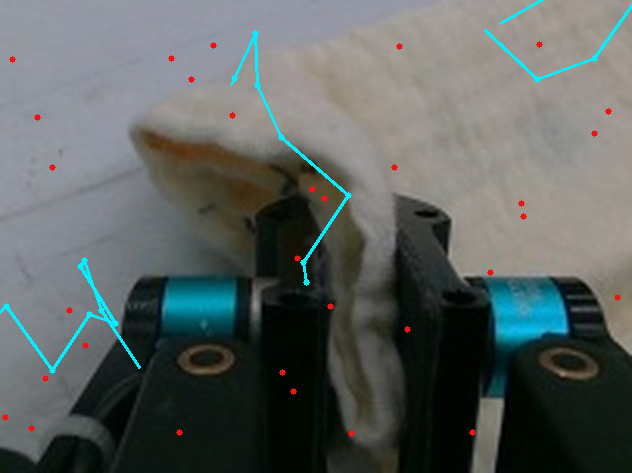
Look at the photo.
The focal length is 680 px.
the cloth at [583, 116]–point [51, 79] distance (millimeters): 105
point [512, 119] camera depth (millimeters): 123
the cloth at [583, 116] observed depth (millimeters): 134
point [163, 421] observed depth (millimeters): 61
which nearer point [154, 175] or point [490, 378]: point [490, 378]
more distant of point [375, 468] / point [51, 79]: point [51, 79]
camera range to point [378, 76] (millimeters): 121
